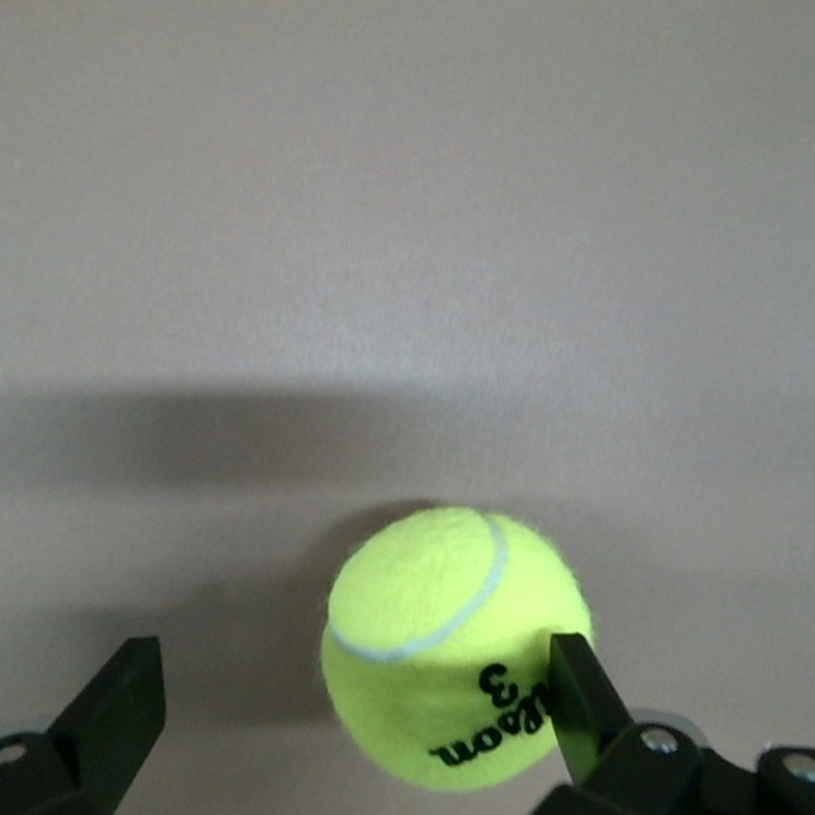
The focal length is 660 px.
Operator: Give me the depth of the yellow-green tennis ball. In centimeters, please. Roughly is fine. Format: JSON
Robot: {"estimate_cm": 15}
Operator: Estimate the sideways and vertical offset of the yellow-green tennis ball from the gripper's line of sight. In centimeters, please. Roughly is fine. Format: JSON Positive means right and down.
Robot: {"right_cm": 2, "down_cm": -2}
